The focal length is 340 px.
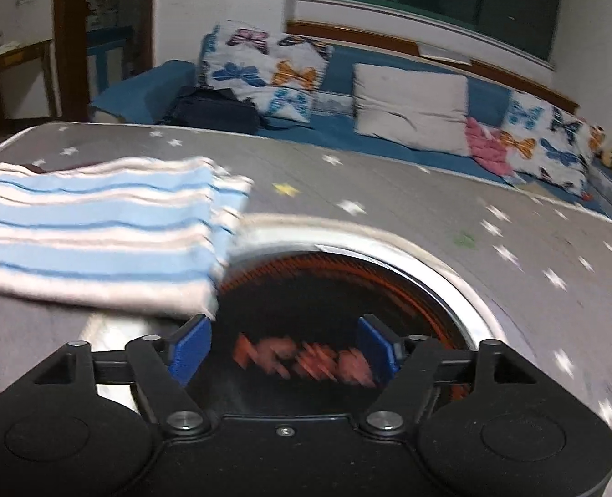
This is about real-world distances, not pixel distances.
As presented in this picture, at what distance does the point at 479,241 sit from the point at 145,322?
290mm

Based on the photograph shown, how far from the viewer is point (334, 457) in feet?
0.162

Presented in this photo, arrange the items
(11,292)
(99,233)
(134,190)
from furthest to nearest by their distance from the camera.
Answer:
1. (134,190)
2. (99,233)
3. (11,292)

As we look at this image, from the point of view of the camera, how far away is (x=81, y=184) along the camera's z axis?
0.275 meters

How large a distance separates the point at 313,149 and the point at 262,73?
1217 mm

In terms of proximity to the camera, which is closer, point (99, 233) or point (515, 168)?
point (99, 233)

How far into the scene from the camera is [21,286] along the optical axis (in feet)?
0.583

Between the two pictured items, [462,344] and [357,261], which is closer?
[462,344]

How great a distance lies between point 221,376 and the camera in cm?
17.4

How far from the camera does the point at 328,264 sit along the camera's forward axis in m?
0.251

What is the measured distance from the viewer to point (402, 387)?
0.232ft

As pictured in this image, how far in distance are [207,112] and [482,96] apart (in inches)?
52.53

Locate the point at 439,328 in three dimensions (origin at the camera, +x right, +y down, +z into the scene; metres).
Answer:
(0.092, 0.055, 0.216)

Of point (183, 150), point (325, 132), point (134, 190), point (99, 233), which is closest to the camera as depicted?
point (99, 233)

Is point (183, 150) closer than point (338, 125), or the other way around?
point (183, 150)

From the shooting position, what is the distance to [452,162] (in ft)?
4.337

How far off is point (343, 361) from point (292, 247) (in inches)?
4.03

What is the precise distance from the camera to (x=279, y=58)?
1.380 meters

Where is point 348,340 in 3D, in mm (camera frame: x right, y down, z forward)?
(27, 57, 204)

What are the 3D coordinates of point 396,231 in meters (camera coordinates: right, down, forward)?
(0.080, -0.014, 0.293)

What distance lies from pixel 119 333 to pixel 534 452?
0.200 m

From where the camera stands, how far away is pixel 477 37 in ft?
5.931

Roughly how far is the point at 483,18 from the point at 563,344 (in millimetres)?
2671
